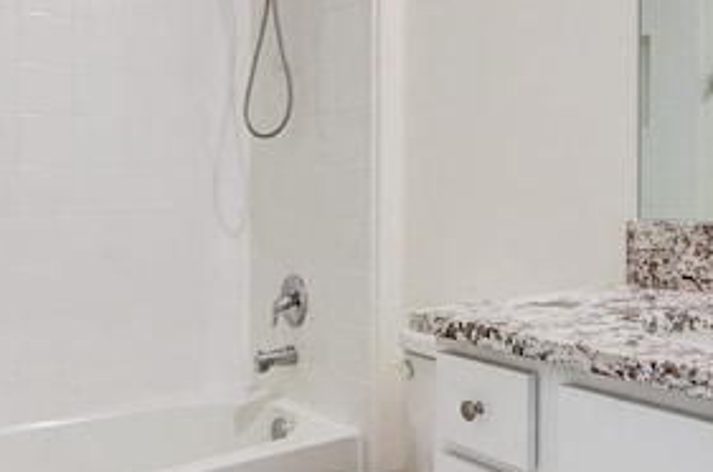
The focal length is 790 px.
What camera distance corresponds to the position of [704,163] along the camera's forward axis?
4.21ft

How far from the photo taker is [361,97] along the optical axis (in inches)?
79.9

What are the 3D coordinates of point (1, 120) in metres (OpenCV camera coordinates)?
(-0.95, -0.32, 2.21)

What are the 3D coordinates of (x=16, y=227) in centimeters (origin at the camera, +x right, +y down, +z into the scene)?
(-91, -4, 226)

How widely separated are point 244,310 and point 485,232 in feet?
3.64

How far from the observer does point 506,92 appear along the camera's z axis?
167 centimetres

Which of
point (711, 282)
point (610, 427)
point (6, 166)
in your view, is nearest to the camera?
point (610, 427)

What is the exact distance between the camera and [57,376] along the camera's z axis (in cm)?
234

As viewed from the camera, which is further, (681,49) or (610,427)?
(681,49)

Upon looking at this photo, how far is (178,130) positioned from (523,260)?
1276 mm

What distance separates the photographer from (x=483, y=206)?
176 cm

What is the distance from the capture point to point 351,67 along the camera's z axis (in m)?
2.06

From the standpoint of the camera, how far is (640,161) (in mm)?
1373

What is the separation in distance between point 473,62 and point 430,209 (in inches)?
15.2

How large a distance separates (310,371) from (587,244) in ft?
3.40

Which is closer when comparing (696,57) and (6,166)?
(696,57)

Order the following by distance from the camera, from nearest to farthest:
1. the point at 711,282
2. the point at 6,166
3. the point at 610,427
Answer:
1. the point at 610,427
2. the point at 711,282
3. the point at 6,166

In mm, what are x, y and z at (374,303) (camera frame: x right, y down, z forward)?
(52, 163, 2024)

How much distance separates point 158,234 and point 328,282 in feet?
1.97

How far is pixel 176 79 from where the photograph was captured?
2.46 metres

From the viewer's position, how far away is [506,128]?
1.68m

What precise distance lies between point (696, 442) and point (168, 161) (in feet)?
6.49
